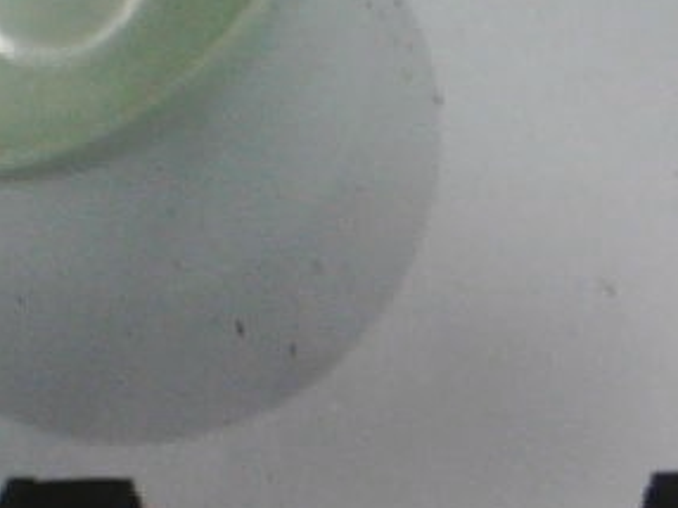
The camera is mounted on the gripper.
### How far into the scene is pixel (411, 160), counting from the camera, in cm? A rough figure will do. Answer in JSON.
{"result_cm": 27}

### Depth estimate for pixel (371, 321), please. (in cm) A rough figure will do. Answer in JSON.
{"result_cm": 26}

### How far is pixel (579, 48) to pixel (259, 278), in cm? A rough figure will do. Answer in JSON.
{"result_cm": 9}

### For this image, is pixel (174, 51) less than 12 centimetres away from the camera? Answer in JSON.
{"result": false}

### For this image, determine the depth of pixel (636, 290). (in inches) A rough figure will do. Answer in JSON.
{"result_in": 10}

